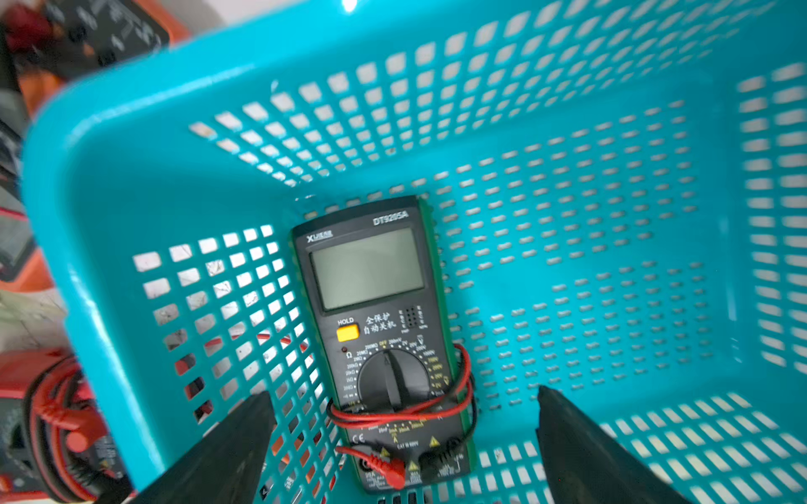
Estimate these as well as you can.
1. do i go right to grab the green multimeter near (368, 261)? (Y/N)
N.
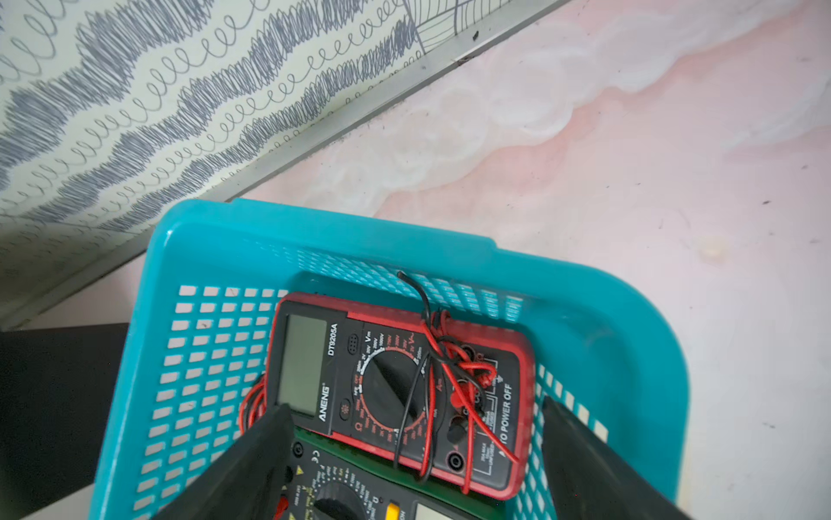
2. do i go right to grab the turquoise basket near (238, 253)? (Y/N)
N.
